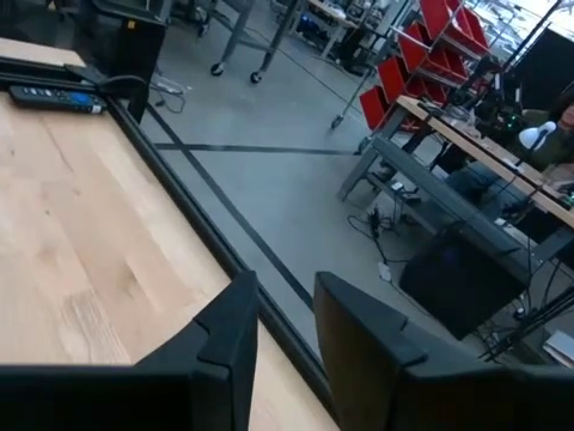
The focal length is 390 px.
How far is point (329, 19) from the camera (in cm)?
620.1
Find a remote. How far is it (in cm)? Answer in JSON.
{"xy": [34, 97], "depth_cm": 54.8}
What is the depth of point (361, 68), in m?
6.226
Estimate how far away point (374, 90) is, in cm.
379.6
